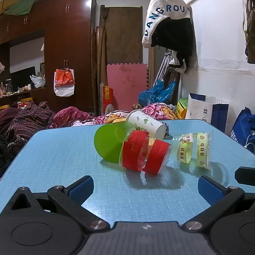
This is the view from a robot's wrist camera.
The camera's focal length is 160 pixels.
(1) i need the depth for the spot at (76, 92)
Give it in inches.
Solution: 98.0 inches
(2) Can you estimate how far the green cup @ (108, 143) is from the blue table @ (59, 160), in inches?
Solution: 4.6 inches
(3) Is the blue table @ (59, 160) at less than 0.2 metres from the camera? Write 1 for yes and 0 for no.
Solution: 0
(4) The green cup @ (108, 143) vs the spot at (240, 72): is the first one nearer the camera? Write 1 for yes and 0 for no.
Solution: 1
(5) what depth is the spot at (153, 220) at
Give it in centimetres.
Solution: 18.3 centimetres
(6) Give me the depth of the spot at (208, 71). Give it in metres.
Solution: 1.127 metres
